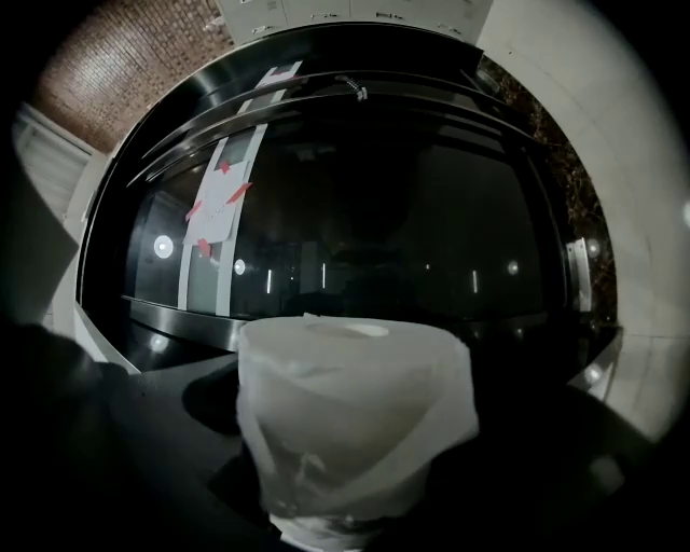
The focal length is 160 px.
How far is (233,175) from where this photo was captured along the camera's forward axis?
44.4 cm

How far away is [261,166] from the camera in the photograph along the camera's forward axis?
434mm

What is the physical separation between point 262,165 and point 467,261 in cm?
65.3

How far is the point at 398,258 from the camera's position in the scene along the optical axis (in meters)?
0.350

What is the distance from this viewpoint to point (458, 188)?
14.13 inches

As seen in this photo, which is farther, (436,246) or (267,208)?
(267,208)

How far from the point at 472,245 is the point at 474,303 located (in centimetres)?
14.1

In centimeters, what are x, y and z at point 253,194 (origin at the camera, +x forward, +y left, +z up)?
(42.1, 27.5, 24.4)

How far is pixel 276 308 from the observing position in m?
0.368

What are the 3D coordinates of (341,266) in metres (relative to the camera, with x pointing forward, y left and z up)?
(0.362, 0.010, 0.020)

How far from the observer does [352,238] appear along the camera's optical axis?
1.207ft

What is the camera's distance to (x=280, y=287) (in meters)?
0.374

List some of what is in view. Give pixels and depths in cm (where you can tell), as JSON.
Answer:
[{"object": "dark glass door", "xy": [355, 215]}, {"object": "white paper notice", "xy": [221, 194], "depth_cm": 43.7}]

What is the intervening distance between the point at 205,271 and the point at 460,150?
888 mm

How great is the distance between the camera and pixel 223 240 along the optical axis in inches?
16.17

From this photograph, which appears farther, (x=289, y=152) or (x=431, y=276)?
(x=289, y=152)

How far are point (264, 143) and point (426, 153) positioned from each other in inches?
21.29
